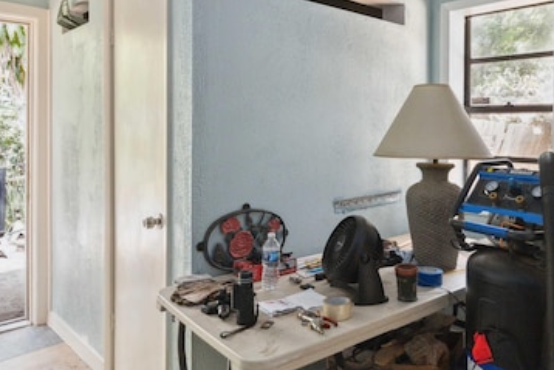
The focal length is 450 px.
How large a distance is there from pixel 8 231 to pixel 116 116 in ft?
14.9

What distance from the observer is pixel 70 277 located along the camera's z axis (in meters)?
3.17

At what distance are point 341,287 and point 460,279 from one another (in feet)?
1.78

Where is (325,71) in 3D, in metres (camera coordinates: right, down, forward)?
(0.26, -0.60, 2.32)

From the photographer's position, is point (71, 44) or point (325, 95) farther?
point (71, 44)

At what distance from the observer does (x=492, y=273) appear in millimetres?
1451

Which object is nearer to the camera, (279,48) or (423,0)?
(279,48)

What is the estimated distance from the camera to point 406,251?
2260 mm

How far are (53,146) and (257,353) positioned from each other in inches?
104

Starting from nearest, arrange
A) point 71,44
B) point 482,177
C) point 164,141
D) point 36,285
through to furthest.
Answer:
point 482,177 < point 164,141 < point 71,44 < point 36,285

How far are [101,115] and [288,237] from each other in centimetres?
127

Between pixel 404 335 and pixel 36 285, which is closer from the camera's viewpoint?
pixel 404 335

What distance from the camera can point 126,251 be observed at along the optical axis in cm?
248

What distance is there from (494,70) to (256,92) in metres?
1.65

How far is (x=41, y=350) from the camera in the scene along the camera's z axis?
316 cm

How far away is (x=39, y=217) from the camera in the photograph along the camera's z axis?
3.46 m

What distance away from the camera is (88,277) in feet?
9.52

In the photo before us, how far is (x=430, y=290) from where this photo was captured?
1771mm

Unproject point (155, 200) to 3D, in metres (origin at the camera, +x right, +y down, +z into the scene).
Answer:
(-0.54, 0.06, 2.16)

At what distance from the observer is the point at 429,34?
2845 mm

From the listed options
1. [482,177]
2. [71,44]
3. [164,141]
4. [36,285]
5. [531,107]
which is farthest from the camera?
[36,285]

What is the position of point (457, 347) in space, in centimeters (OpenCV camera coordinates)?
(75, 66, 185)

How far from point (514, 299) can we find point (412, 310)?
0.35 metres
